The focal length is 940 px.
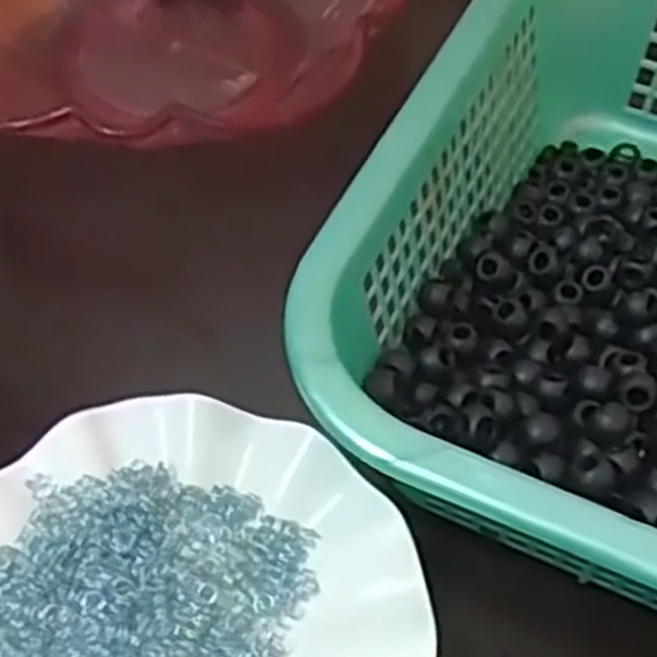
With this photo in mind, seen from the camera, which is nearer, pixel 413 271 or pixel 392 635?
pixel 392 635

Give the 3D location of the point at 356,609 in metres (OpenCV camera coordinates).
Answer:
(0.010, 0.102, 0.335)

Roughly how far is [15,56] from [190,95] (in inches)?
3.70

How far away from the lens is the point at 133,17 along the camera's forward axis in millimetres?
542

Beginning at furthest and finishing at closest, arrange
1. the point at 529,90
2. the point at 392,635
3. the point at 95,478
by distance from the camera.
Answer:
1. the point at 529,90
2. the point at 95,478
3. the point at 392,635

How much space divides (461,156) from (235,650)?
21.0 cm

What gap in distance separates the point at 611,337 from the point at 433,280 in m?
0.08

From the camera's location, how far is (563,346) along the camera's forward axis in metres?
0.38

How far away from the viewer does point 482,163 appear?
1.333 ft

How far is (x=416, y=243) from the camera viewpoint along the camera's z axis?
0.36m

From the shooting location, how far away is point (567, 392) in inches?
13.83

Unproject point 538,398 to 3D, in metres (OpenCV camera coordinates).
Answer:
(0.079, 0.027, 0.353)

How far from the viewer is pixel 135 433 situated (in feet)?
1.22

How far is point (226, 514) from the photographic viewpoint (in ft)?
1.18

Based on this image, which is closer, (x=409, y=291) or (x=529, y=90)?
(x=409, y=291)

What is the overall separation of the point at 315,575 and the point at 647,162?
25.5 cm

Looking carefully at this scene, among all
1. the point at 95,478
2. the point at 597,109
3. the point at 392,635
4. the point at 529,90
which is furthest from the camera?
the point at 597,109

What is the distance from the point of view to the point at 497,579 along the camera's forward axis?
1.112 feet

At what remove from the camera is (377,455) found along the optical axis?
0.28 metres

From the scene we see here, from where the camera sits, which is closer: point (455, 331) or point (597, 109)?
point (455, 331)

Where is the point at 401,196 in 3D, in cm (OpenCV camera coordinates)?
(2.6, -4.6, 34.3)

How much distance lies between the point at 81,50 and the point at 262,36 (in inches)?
3.85

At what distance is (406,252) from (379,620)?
0.447 ft
